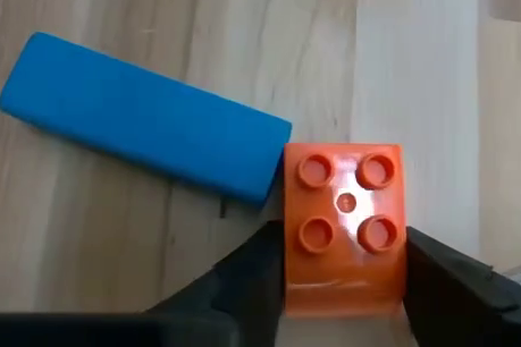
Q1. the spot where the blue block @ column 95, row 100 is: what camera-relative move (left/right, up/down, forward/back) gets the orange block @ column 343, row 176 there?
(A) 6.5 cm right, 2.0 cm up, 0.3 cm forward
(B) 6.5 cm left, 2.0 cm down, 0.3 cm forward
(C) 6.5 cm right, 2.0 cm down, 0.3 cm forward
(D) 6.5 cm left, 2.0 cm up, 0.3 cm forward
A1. (D) 6.5 cm left, 2.0 cm up, 0.3 cm forward

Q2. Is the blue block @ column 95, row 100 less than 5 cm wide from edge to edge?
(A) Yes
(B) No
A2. (A) Yes

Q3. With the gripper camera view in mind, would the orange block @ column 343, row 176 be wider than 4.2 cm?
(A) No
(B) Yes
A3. (A) No

